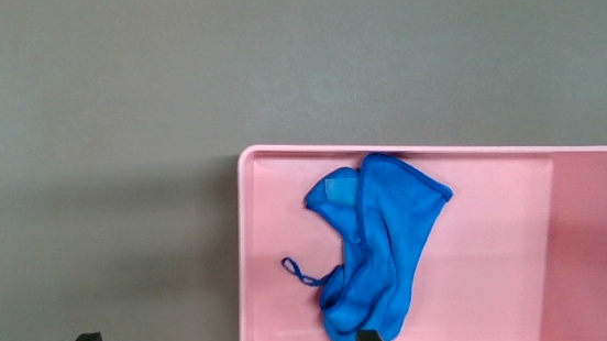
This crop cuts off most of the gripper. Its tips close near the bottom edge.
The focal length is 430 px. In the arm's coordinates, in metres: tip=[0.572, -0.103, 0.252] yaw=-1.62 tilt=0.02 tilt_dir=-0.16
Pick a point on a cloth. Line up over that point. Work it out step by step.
Cloth: pixel (383, 206)
Spot straight below the gripper: (241, 239)
Gap right in the image: about 0.129 m
Gap up in the image: about 0.014 m
Image right, in the arm's axes = (cos(yaw), sin(yaw)) = (cos(-1.62), sin(-1.62)) = (-0.049, -0.999)
Image up, in the arm's axes = (-sin(yaw), cos(yaw)) = (0.999, -0.049)
Move = gap right * image right + gap up * image up = 0.129 * (-0.049, -0.999) + 0.014 * (0.999, -0.049) = (0.008, -0.130) m
Target = tip + move = (0.572, -0.103) + (0.008, -0.130) = (0.580, -0.233) m
Distance to move = sqrt(0.008^2 + (-0.130)^2) = 0.130 m
Lined up before moving (within 0.02 m)? 0.130 >= 0.02, so no
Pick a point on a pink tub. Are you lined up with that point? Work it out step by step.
Pink tub: pixel (505, 325)
Spot straight below the gripper: (241, 239)
Gap right in the image: about 0.270 m
Gap up in the image: about -0.117 m
Image right, in the arm's axes = (cos(yaw), sin(yaw)) = (cos(-1.62), sin(-1.62)) = (-0.049, -0.999)
Image up, in the arm's axes = (-sin(yaw), cos(yaw)) = (0.999, -0.049)
Move = gap right * image right + gap up * image up = 0.270 * (-0.049, -0.999) + (-0.117) * (0.999, -0.049) = (-0.130, -0.264) m
Target = tip + move = (0.572, -0.103) + (-0.130, -0.264) = (0.442, -0.367) m
Distance to move = sqrt((-0.130)^2 + (-0.264)^2) = 0.294 m
Lined up (within 0.02 m)? 0.294 >= 0.02, so no
